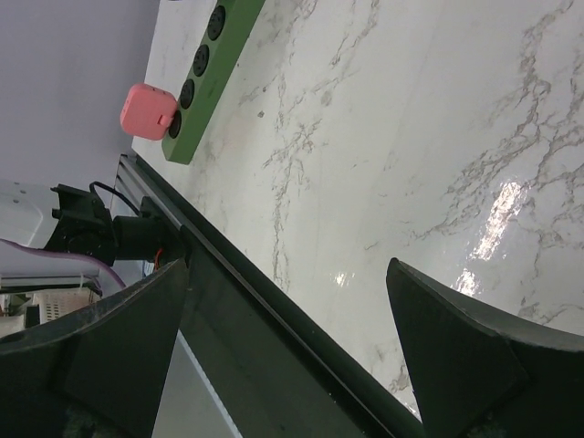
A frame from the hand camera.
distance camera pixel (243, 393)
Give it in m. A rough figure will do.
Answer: About 0.35 m.
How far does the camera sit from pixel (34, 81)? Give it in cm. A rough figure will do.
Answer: About 62 cm.
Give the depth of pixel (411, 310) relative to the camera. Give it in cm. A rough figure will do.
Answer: It's 12 cm away.
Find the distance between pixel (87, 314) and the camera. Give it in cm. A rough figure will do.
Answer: I'd estimate 9 cm.
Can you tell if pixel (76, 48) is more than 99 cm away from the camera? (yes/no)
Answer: No
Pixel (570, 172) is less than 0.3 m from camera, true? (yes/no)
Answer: Yes
